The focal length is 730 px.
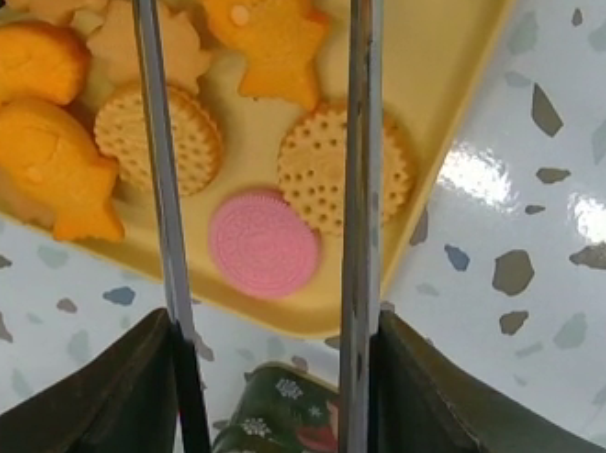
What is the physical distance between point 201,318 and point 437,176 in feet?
0.392

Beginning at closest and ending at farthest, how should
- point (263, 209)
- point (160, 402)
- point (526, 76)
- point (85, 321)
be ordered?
1. point (160, 402)
2. point (526, 76)
3. point (263, 209)
4. point (85, 321)

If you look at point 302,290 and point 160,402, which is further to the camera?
point 302,290

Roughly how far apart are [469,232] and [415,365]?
16.3 cm

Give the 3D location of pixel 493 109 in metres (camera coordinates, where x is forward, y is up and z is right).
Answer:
(0.244, 0.039, 0.063)

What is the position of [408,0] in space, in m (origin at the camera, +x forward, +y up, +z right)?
(0.233, 0.072, 0.034)

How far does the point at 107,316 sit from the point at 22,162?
9.1cm

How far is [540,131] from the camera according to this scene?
243 millimetres

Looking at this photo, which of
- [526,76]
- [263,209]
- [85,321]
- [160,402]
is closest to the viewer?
[160,402]

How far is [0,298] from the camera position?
33.3cm

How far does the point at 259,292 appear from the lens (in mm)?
285

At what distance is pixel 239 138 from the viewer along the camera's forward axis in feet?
0.873

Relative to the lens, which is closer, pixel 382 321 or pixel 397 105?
pixel 382 321

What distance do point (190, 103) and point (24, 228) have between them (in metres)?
0.114

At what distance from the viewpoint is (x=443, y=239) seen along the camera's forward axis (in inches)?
10.54

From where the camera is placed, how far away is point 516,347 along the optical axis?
279 millimetres

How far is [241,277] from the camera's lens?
284 mm

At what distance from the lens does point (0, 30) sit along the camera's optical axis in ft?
0.834

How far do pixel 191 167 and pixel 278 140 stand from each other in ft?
0.108

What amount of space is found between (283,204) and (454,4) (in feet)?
0.297

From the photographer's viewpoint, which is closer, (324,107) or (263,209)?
(324,107)

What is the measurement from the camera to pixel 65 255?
0.313 meters

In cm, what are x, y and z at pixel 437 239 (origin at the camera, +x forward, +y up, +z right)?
(26.8, -0.5, 5.0)
